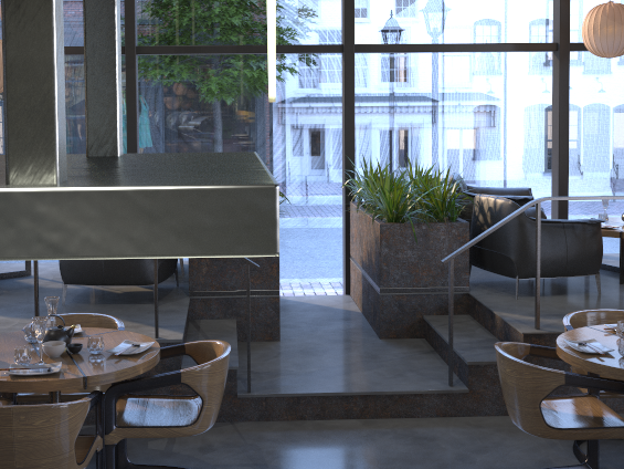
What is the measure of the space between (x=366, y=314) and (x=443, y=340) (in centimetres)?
145

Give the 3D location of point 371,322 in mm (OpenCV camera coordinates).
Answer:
(485, 715, 8134)

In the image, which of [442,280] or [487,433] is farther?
[442,280]

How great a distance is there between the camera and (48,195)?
53 cm

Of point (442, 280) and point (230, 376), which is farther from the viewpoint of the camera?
point (442, 280)

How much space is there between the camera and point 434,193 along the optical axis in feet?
25.6

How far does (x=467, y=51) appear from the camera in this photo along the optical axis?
9363mm

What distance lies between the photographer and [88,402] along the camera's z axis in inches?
169

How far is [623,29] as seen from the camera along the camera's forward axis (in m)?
8.29

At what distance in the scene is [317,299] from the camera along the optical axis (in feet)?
30.5

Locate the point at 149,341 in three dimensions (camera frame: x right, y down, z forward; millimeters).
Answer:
(-862, 564, 5208)

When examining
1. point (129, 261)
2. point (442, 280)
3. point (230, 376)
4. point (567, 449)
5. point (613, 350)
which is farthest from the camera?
point (442, 280)

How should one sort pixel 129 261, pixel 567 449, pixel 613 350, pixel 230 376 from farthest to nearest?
pixel 129 261
pixel 230 376
pixel 567 449
pixel 613 350

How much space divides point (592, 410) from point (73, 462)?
8.53 feet

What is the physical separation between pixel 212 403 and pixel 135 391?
0.39m

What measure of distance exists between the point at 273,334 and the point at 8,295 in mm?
2087

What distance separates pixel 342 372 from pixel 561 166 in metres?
3.87

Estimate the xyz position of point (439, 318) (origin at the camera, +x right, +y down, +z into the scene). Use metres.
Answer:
(0.97, 0.63, 7.64)

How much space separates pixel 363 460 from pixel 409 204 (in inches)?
100

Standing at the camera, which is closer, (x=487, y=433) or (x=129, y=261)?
(x=487, y=433)

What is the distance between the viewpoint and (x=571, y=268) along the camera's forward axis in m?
7.45

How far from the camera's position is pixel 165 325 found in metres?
6.54

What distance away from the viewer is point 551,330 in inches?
253
